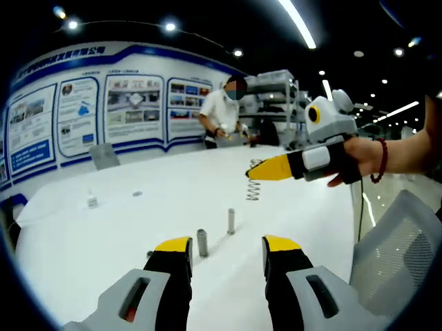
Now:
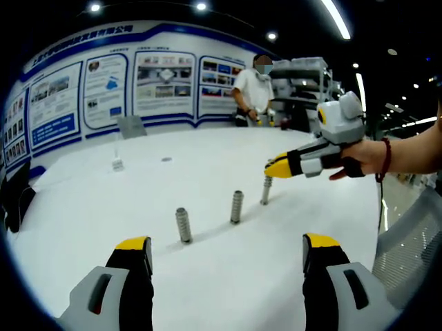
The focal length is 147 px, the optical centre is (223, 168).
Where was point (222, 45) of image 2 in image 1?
[189, 66]
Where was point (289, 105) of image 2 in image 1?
[257, 120]
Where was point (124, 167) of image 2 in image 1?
[99, 204]
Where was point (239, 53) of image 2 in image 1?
[206, 73]
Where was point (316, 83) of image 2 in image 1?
[283, 95]
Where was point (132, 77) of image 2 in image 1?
[103, 102]
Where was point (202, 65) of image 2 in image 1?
[170, 87]
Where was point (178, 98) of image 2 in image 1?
[148, 123]
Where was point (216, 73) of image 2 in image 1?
[184, 95]
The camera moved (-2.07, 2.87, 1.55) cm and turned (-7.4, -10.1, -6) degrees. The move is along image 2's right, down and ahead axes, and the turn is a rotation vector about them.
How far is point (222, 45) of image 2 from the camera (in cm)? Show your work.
Same point in image 1: (189, 66)
Lens distortion: too large to triangulate
Depth by eye ≈ 192.6 cm
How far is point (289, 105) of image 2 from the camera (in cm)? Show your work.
Same point in image 1: (257, 120)
Lens distortion: too large to triangulate
Depth by eye ≈ 299.6 cm
